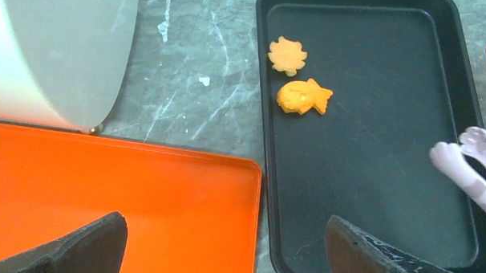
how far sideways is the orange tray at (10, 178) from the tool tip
Measured sideways from the fingers, the position of the orange tray at (10, 178) is 8.6 inches to the left.
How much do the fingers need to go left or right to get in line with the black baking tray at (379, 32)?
The left/right displacement of the black baking tray at (379, 32) relative to the tool tip is 6.9 inches to the right.
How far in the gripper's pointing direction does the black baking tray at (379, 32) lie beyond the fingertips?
In the pointing direction, the distance still to close between the jaws and the black baking tray at (379, 32) is 12.7 inches.
